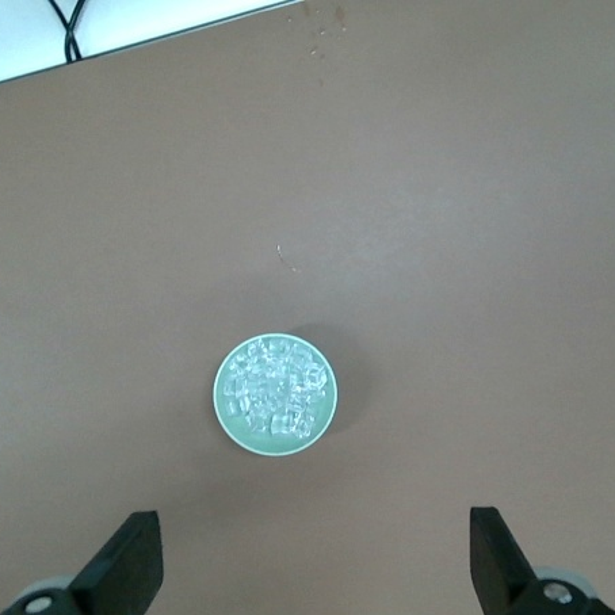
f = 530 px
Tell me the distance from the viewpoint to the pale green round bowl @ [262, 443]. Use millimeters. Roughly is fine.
586 mm.
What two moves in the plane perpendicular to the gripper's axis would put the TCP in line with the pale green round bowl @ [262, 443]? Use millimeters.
Left: 85 mm and down: 119 mm.
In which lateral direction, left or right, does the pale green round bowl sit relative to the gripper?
Left.
